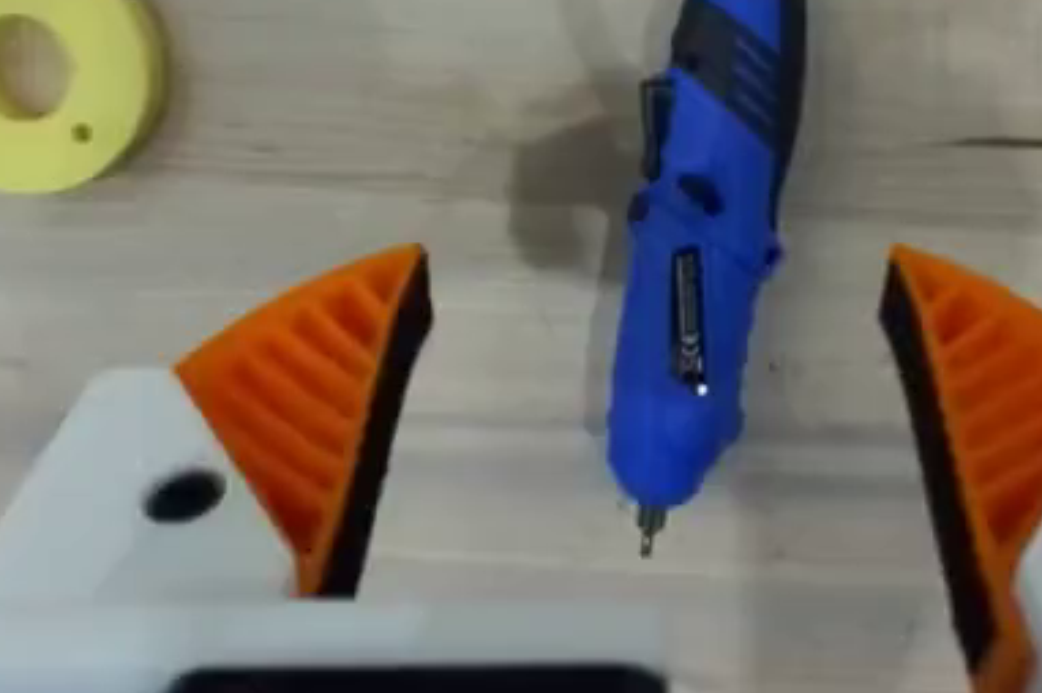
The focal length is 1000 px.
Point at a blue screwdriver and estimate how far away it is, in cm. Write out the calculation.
Location: (705, 233)
Opposite edges: (628, 229), (779, 249)
Span in the image = √((779 - 628)² + (249 - 229)²) = 152 px
True span ≈ 5.3 cm
Depth = focal length · true span / span in the image = 1000 · 5.3 / 152 = 34.9 cm
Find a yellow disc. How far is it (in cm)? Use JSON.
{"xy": [25, 61], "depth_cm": 36.1}
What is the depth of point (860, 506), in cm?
39.6
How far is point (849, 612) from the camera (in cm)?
40.5
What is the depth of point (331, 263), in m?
0.38
